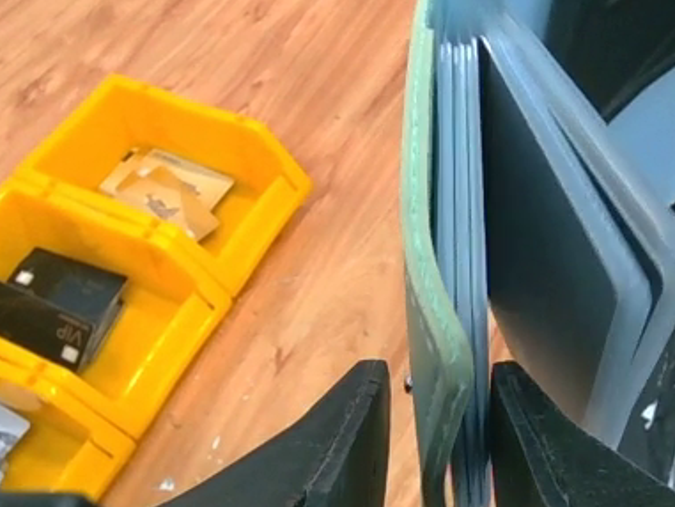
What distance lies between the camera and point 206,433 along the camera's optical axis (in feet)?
1.77

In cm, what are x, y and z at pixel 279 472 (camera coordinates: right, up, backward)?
(-0.6, -2.5, -8.9)

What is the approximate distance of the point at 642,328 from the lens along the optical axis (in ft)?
0.42

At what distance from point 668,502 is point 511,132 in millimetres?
74

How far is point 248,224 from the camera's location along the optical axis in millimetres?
587

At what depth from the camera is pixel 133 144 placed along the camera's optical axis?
2.228 ft

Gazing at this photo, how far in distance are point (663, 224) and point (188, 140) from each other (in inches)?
21.91

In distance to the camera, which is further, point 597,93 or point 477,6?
point 597,93

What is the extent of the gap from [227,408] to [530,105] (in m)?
0.46

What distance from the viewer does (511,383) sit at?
0.12 meters

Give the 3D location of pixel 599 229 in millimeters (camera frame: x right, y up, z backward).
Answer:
(44, 4, -124)

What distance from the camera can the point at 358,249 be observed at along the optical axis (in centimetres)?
62.1

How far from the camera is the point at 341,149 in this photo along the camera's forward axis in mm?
684

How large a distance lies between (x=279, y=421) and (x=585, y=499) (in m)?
0.48

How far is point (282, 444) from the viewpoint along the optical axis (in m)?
0.10

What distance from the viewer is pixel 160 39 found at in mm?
786

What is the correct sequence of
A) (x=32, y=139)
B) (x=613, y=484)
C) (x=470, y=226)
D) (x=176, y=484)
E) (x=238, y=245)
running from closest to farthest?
(x=613, y=484)
(x=470, y=226)
(x=176, y=484)
(x=238, y=245)
(x=32, y=139)

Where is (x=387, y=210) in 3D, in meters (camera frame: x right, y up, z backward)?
(0.043, 0.036, -0.643)

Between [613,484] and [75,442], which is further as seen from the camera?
[75,442]

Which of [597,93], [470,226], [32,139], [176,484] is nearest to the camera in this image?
[470,226]

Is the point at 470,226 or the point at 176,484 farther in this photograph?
the point at 176,484

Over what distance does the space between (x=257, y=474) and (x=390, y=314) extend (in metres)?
0.50

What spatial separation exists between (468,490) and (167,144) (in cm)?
57.4
